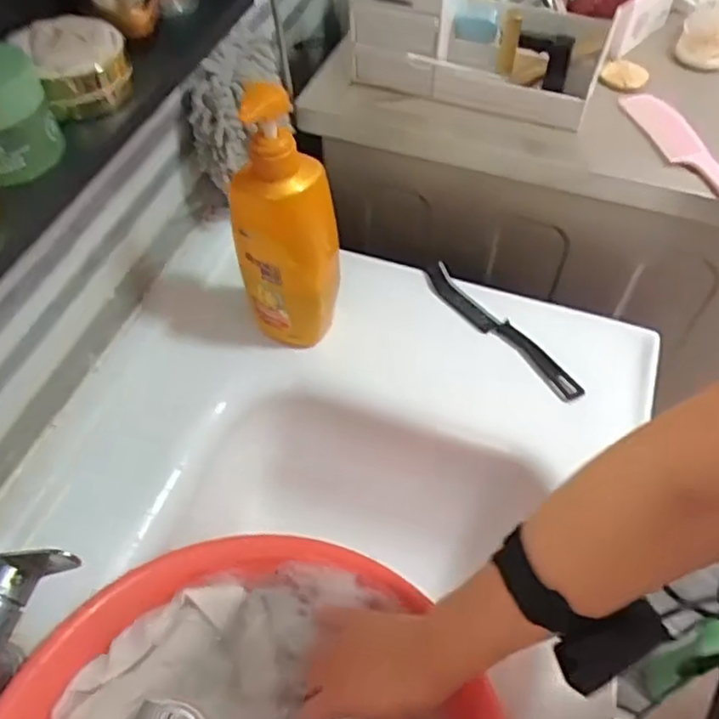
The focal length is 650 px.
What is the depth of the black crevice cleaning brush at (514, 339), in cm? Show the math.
Opposite edges: (427, 268), (577, 399)
Physical size across the line of sight ≈ 20.2 cm
Size in the image = √((577 - 427)² + (399 - 268)²) = 199 px
Distance from the camera = focal length · physical size / size in the image = 650 · 20.2 / 199 = 66.0 cm
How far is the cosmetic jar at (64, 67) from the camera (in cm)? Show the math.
Opposite edges: (7, 40), (125, 40)
Physical size across the line of sight ≈ 7.4 cm
Size in the image = 125 - 7 = 118 px
Distance from the camera = focal length · physical size / size in the image = 650 · 7.4 / 118 = 40.8 cm
